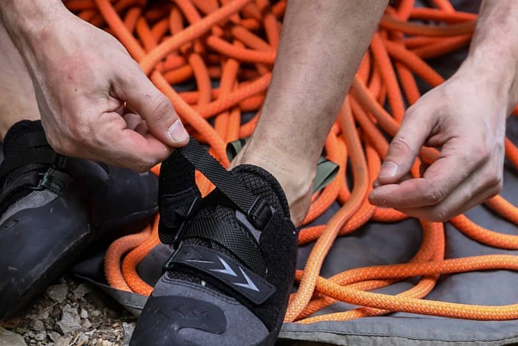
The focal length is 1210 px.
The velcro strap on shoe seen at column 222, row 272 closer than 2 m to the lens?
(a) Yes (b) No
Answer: (a)
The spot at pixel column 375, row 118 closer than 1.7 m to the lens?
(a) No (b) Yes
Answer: (b)
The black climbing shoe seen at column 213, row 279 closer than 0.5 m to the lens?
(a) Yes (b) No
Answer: (b)
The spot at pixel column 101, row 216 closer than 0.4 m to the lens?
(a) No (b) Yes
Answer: (a)
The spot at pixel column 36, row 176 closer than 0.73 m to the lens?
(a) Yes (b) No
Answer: (b)
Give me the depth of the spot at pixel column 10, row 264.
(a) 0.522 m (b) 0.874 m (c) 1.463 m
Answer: (b)
